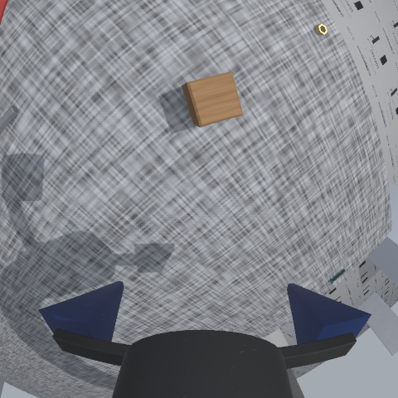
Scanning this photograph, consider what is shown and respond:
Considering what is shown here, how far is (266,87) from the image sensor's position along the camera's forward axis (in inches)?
6.24

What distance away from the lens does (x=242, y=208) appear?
20.1 cm

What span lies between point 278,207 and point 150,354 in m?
0.186

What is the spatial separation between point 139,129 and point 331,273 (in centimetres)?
32.1

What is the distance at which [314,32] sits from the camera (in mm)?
141

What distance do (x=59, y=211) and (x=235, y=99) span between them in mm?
168

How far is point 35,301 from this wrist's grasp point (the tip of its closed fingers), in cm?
24.3

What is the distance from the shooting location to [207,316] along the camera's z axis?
0.261m

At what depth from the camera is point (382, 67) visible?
0.820 m

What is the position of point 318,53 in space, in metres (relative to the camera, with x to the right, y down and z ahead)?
(0.108, -0.132, 0.150)

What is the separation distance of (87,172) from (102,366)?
1.160 ft

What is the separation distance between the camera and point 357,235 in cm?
26.1

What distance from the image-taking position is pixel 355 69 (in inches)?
6.32

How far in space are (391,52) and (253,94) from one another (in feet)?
5.095

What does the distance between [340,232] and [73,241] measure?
310mm

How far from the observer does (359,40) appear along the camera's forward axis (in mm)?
742

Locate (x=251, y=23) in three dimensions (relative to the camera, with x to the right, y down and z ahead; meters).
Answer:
(0.042, -0.139, 0.133)

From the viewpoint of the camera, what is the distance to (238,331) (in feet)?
0.965

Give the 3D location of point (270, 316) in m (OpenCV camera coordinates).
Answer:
(0.110, 0.181, 0.295)
